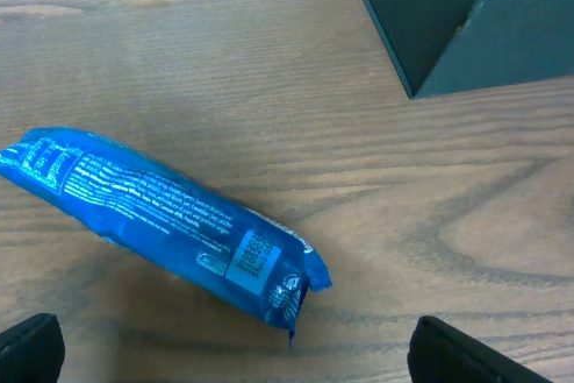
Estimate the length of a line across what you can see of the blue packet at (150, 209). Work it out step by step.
Actual size ≈ 15.7 cm
Edges: (21, 138), (306, 295)
Apparent size = √((306 - 21)² + (295 - 138)²) = 325 px
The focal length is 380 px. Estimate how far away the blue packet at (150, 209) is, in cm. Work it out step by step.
Depth = focal length × actual size / apparent size = 380 × 15.7 / 325 = 18.4 cm
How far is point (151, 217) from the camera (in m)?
0.175
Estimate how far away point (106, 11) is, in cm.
28.1
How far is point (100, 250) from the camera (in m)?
0.205
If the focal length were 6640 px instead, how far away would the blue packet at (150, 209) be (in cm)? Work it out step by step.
Depth = focal length × actual size / apparent size = 6640 × 15.7 / 325 = 320.8 cm
